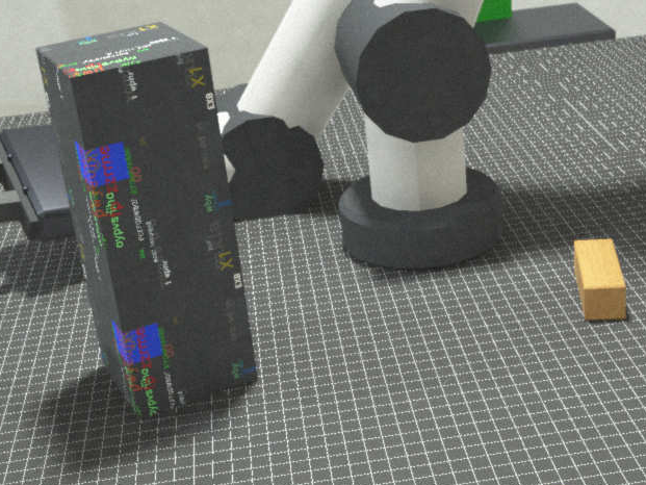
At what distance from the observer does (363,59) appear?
70.0 cm

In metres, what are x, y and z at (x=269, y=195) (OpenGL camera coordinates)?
(-0.040, 0.036, -0.860)

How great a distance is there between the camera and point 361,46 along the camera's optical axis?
2.313ft

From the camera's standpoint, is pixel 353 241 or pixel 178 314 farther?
pixel 353 241

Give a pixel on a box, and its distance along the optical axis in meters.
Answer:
[151, 211], 0.592 meters

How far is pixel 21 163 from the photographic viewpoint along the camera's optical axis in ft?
2.605

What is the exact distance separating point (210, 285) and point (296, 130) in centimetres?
24.8

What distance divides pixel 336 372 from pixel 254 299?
11.4 cm

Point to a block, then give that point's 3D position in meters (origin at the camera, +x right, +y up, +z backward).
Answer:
(599, 280), at (0.164, -0.023, -0.672)

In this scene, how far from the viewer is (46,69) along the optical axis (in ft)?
1.961

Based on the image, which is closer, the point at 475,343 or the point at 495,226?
the point at 475,343

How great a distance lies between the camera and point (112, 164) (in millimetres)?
574

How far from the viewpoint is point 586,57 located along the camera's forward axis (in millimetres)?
1156

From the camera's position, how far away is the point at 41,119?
1.157 metres

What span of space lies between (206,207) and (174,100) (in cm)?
6.2

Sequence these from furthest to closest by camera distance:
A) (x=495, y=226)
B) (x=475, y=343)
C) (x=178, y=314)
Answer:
1. (x=495, y=226)
2. (x=475, y=343)
3. (x=178, y=314)

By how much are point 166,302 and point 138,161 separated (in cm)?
8.1

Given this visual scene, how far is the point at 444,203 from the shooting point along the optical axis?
764 millimetres

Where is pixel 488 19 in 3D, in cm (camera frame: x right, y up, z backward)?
(27.6, 37.3, -189.8)
